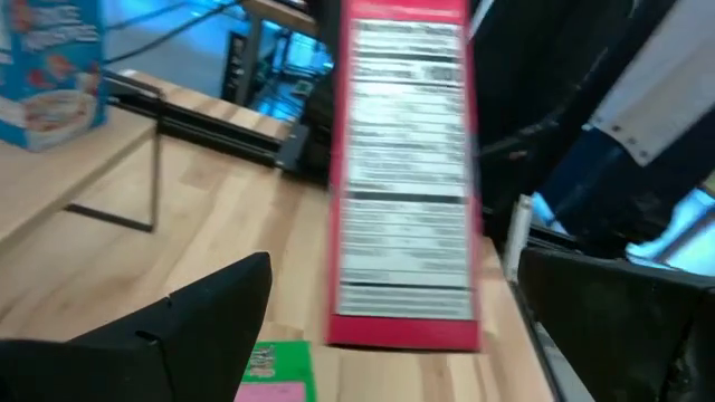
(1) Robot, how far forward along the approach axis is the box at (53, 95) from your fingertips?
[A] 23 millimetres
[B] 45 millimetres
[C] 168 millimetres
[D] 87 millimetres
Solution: C
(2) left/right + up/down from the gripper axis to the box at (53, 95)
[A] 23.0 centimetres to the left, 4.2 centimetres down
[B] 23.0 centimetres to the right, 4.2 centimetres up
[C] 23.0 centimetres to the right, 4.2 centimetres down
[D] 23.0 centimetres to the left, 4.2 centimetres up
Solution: D
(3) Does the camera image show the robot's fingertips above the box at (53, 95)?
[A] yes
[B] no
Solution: B
